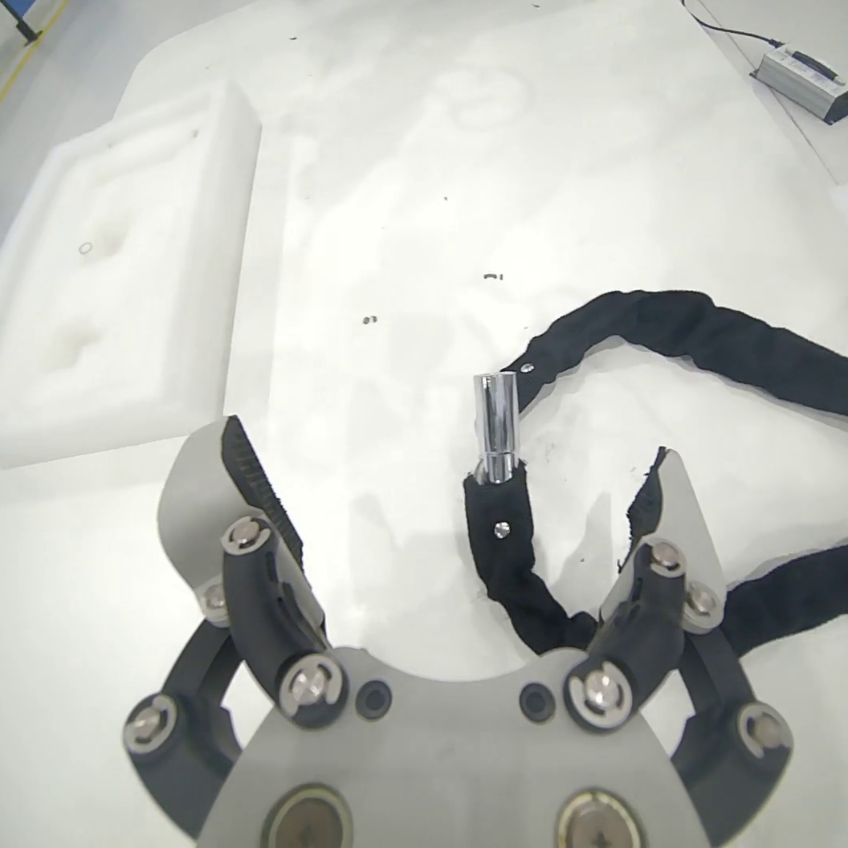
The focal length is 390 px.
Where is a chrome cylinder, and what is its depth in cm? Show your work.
Location: (492, 389)
Opposite edges: (495, 373), (498, 483)
Apparent span = √((498 - 495)² + (483 - 373)²) = 110 px
Physical span ≈ 4.7 cm
Distance = focal length · physical span / apparent span = 390 · 4.7 / 110 = 16.7 cm
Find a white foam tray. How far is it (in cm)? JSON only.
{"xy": [99, 340], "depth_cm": 23.3}
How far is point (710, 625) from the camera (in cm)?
7.5
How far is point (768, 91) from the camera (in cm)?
100.6
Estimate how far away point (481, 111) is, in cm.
28.8
